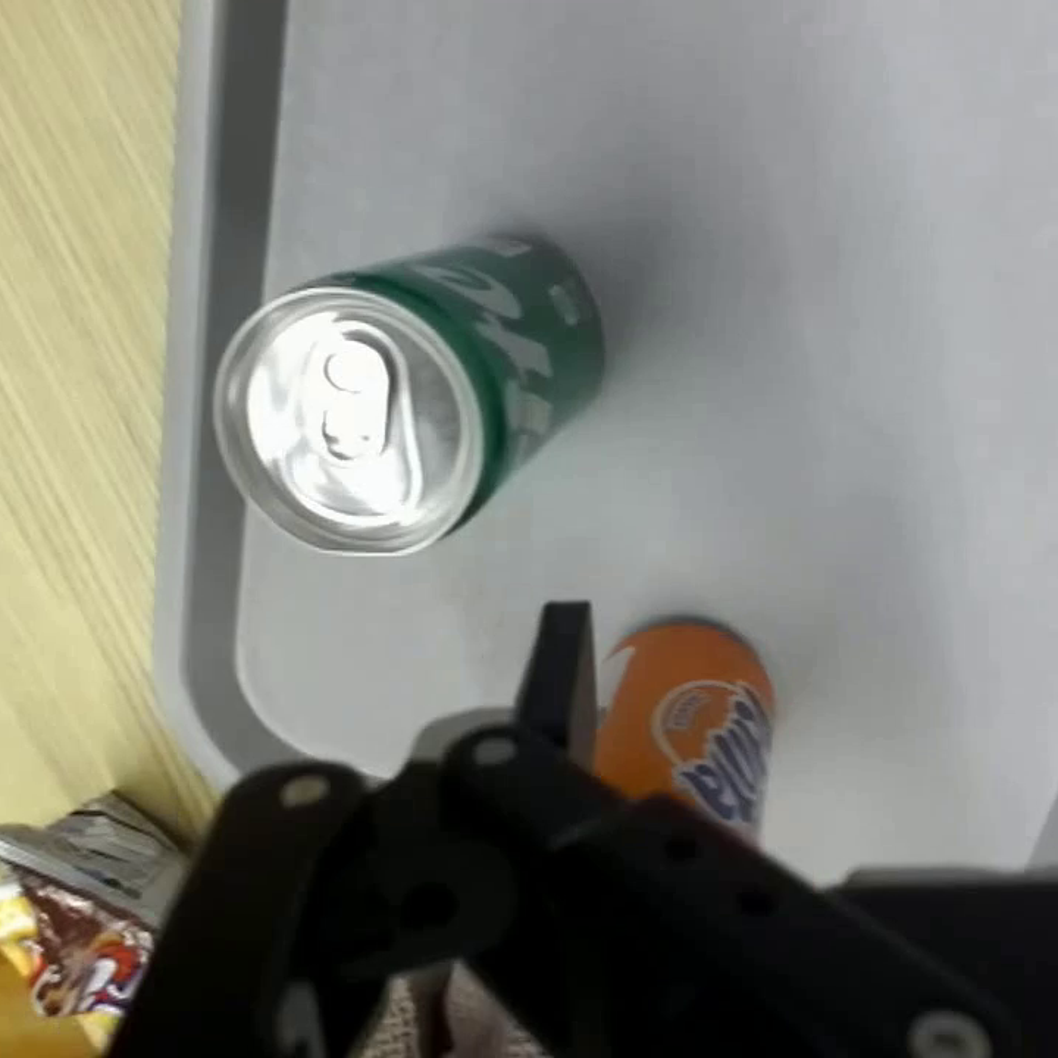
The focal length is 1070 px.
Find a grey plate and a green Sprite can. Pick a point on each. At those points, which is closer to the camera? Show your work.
Grey plate: at (988, 240), depth: about 27.6 cm
Green Sprite can: at (407, 372), depth: about 20.0 cm
Depths: 20.0 < 27.6
Answer: green Sprite can
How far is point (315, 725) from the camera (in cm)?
36.0
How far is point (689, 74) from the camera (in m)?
0.27
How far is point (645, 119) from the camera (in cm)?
27.8
